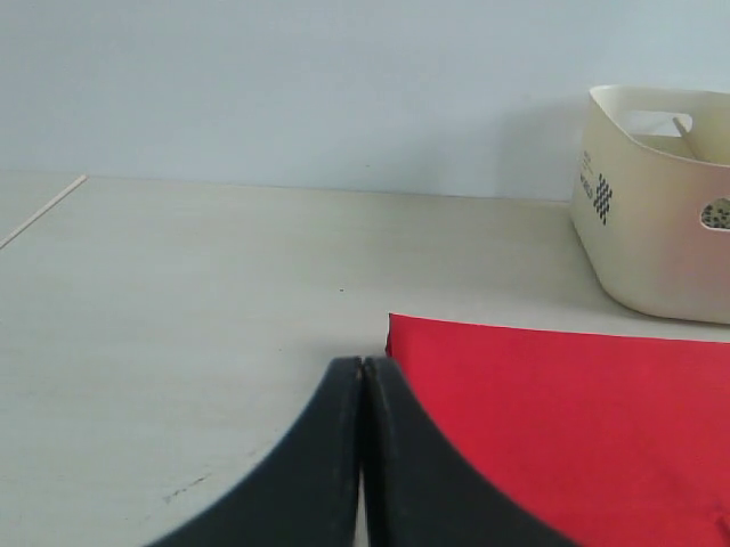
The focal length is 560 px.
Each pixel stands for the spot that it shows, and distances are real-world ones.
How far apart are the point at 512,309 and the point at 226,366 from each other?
9.34 inches

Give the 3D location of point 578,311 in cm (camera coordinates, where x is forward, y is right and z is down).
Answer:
(47.4, 18.2, 5.3)

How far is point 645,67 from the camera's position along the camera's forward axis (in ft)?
1.92

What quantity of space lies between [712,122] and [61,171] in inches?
28.87

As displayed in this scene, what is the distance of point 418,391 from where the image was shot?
358 mm

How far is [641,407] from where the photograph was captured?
0.36 metres

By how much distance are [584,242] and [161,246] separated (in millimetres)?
411

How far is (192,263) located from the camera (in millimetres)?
523

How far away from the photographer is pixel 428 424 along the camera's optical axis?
0.09m

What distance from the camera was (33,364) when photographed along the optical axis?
40.1 cm

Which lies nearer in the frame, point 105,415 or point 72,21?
point 105,415

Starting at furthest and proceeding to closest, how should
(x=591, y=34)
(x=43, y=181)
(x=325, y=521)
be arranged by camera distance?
(x=43, y=181) → (x=591, y=34) → (x=325, y=521)

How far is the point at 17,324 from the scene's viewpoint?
438 millimetres

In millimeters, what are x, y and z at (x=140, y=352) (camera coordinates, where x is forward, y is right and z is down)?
(414, -163, 77)

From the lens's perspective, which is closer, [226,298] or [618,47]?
[226,298]

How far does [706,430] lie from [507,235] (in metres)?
0.28

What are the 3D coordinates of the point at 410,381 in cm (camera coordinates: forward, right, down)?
(36.5, 3.1, 8.6)

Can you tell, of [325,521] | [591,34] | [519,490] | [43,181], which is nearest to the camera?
[325,521]

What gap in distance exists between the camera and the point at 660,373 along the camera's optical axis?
15.18 inches

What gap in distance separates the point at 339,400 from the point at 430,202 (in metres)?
0.57

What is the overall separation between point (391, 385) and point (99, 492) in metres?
0.28

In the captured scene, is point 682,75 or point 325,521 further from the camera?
point 682,75

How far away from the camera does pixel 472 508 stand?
6.6 cm
